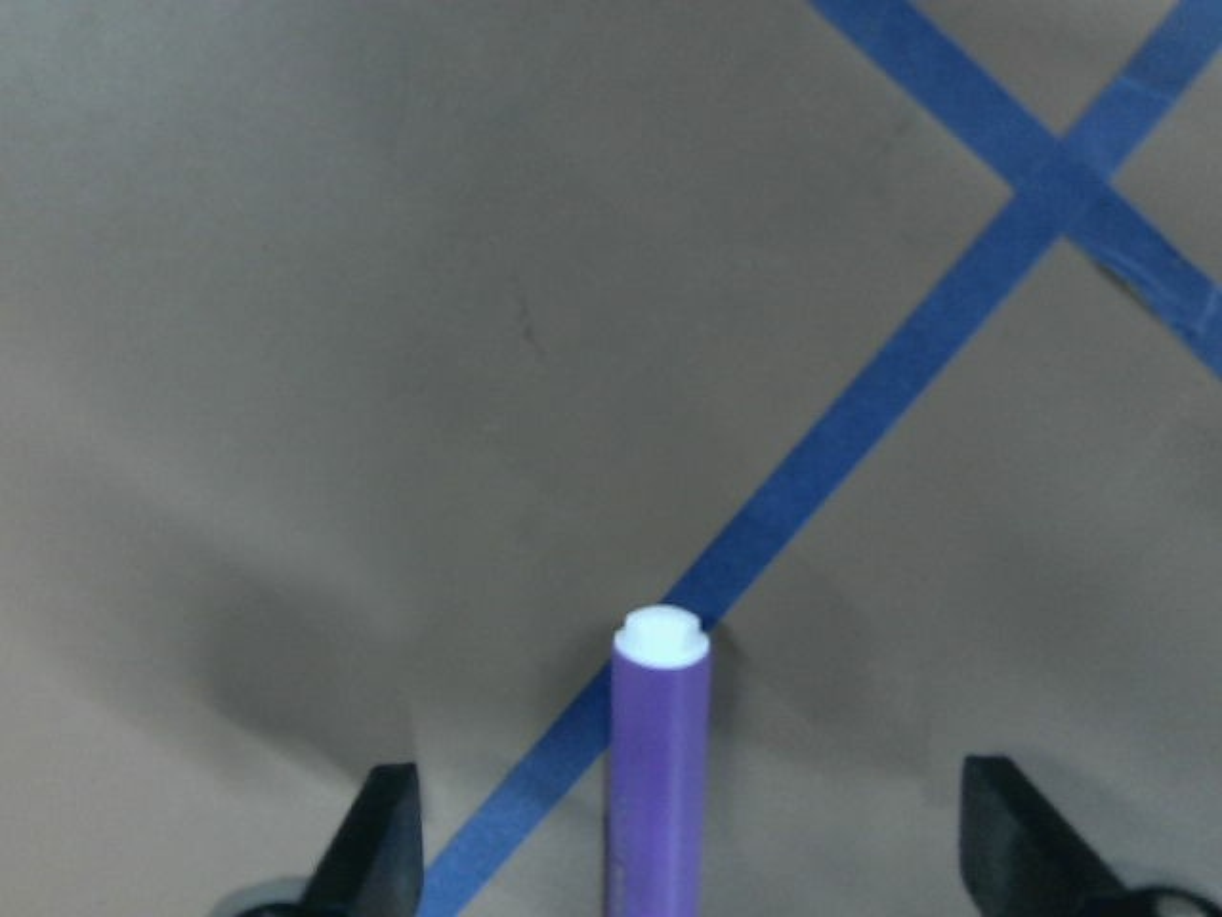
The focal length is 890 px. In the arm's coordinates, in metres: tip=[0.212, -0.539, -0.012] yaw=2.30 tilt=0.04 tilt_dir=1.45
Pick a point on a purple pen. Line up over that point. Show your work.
Purple pen: at (663, 767)
Where the gripper would land: (684, 779)
Gap right in the image: about -0.005 m
Gap up in the image: about 0.011 m
Image right, in the arm's axes = (cos(yaw), sin(yaw)) = (cos(2.30), sin(2.30)) = (-0.666, 0.746)
Image up, in the arm's axes = (-sin(yaw), cos(yaw)) = (-0.746, -0.666)
Move = gap right * image right + gap up * image up = -0.005 * (-0.666, 0.746) + 0.011 * (-0.746, -0.666) = (-0.005, -0.011) m
Goal = tip + move = (0.212, -0.539) + (-0.005, -0.011) = (0.207, -0.550) m
Distance to move = sqrt((-0.005)^2 + (-0.011)^2) = 0.012 m
Lined up to begin with (within 0.02 m)? 0.012 < 0.02, so yes
